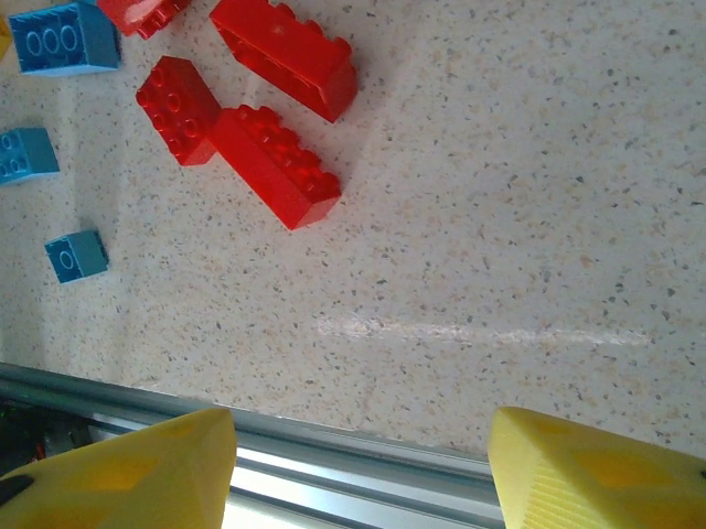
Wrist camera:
Suppose someone stood far beyond both objects, looking straight back toward the camera. Which would be farther from them, the small blue lego at pixel [28, 157] or the long red lego at pixel [288, 52]?

the long red lego

If the small blue lego at pixel [28, 157] rolls and bumps the long red lego at pixel [288, 52], does the long red lego at pixel [288, 52] get pushed right or left as the camera sees it?

right

Suppose the long red lego at pixel [288, 52] and the small blue brick at pixel [77, 254] traded spots. Would the long red lego at pixel [288, 52] then be nearer the camera than the small blue brick at pixel [77, 254]?

no

Compared with the spot now at the image centre, does the small blue brick at pixel [77, 254] slip out of the picture earlier or later when the camera turns right?

earlier

Suppose the wrist-camera picture is spun 180 degrees. Of the small blue brick at pixel [77, 254] or the small blue lego at pixel [28, 157], which ends up closer to the image's bottom?

the small blue lego

Pushing the long red lego at pixel [288, 52] over toward the small blue brick at pixel [77, 254]: left or right, camera view?

left

